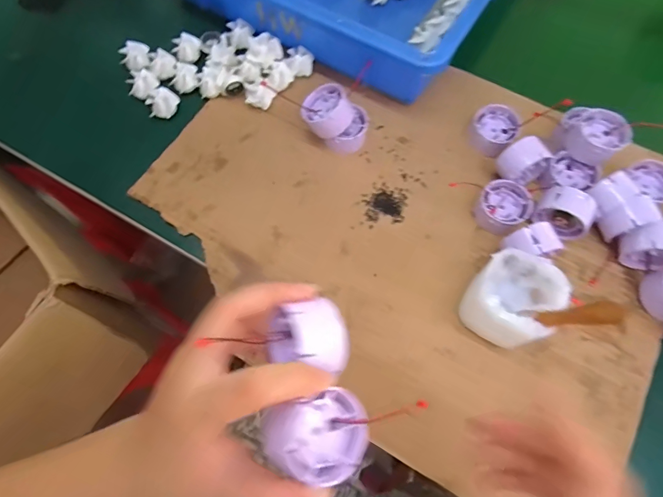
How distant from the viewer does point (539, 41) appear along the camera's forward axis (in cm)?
97.7

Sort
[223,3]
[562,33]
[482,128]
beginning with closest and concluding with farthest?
[482,128]
[223,3]
[562,33]

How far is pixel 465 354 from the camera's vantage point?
0.348 meters

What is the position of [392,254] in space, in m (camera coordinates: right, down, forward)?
(0.059, 0.006, 0.392)

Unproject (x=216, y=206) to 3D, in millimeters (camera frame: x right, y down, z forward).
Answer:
(-116, -42, 408)

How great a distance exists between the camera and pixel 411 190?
41.5 cm

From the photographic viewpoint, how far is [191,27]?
1.784 feet

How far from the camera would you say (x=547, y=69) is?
3.267ft

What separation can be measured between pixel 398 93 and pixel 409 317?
0.236 m

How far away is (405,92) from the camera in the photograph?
0.427m

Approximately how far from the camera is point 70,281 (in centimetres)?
39.6

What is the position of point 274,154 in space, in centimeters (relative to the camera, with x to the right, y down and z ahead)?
(-6.2, -10.1, 43.6)

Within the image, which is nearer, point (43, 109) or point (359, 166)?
point (359, 166)

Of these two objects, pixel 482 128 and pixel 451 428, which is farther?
pixel 482 128

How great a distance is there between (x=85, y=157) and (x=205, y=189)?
46.1 cm

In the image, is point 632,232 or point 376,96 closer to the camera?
point 632,232

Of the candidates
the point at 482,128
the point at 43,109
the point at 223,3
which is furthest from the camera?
the point at 43,109

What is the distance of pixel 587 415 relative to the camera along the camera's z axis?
0.334 m

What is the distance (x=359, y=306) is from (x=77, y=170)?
2.205ft

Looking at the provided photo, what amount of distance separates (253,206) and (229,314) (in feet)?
0.700

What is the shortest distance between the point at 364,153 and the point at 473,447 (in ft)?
0.960

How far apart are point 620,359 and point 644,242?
0.340 feet

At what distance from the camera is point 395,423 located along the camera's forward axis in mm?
338
